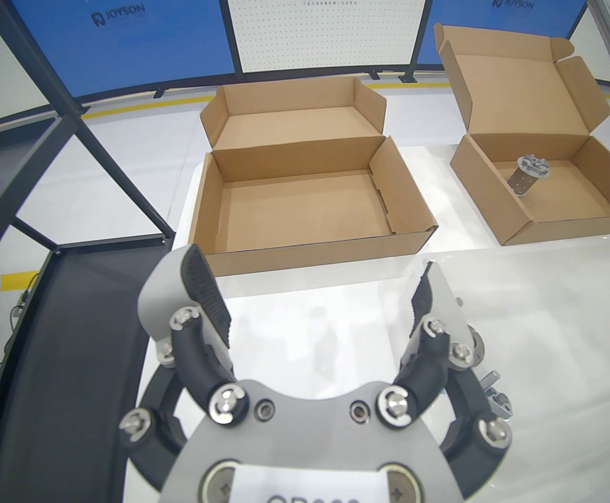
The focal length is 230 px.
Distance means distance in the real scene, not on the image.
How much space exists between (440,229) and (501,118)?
0.260m

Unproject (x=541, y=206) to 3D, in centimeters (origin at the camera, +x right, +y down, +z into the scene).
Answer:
(44.8, -8.3, 38.5)

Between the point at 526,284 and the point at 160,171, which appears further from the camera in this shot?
the point at 160,171

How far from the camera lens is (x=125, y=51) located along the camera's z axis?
121.2cm

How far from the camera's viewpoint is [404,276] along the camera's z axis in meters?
0.326

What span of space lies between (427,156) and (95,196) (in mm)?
1269

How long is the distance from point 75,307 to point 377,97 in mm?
734

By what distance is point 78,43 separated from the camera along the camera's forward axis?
43.86 inches

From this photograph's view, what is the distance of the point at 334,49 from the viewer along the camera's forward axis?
1.412 meters

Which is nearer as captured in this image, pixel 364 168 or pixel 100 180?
pixel 364 168

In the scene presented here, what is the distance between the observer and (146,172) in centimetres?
104.1

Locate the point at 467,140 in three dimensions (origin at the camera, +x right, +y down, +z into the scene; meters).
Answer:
(0.303, -0.196, 0.386)

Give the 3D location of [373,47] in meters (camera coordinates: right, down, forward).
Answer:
(0.513, -1.346, 1.431)

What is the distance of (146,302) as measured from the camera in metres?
0.084

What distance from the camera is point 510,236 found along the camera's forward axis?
0.328m

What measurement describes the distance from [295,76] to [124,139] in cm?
113.6

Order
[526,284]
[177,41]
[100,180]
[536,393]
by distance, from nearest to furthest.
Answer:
1. [536,393]
2. [526,284]
3. [100,180]
4. [177,41]

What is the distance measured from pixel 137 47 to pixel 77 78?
0.432m

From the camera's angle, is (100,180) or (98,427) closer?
(98,427)

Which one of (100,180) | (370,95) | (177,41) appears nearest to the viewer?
(370,95)

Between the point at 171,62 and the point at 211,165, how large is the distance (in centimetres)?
151.3

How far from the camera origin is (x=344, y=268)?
0.334 m

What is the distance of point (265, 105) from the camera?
19.29 inches
